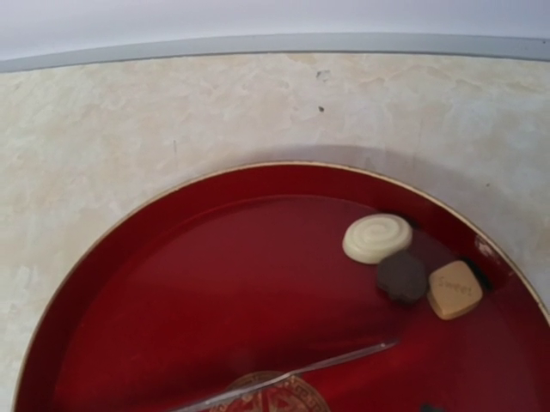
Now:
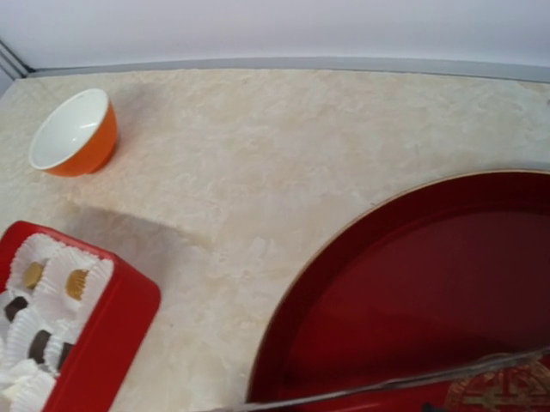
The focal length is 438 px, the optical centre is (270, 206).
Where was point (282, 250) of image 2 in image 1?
[44, 277]
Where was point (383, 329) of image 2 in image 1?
[140, 356]
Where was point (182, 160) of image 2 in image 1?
out of view
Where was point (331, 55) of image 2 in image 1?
[102, 45]
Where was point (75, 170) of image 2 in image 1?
out of view
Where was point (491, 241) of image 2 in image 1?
[246, 245]
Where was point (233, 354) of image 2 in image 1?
[8, 396]
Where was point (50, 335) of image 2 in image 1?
out of view
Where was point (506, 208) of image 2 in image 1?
[262, 205]
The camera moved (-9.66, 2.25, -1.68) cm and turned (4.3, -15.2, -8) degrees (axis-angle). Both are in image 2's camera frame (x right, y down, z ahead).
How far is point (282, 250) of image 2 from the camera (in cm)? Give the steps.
In image 1: (44, 277)
Lens distortion: too large to triangulate
Estimated depth ~ 33.7 cm
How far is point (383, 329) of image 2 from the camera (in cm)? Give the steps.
In image 1: (140, 356)
Lens distortion: too large to triangulate
Estimated depth ~ 27.1 cm
